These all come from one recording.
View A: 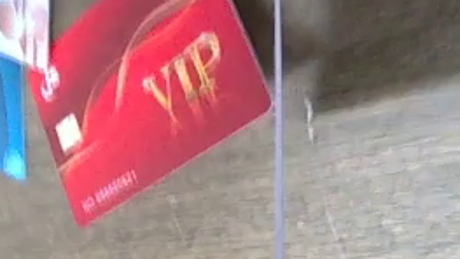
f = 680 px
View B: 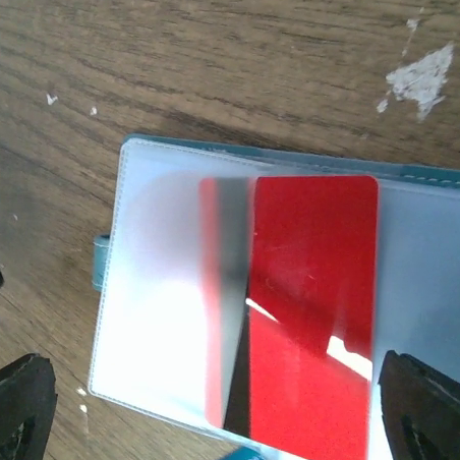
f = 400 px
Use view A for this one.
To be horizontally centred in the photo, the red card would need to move right.
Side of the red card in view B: right.
